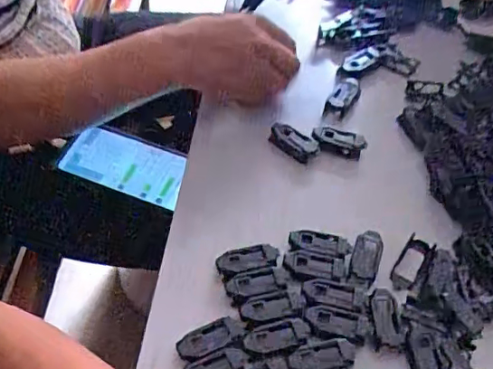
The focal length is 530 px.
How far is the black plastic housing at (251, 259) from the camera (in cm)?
41.7
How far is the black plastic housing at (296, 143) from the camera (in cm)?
49.6
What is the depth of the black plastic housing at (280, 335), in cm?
38.6
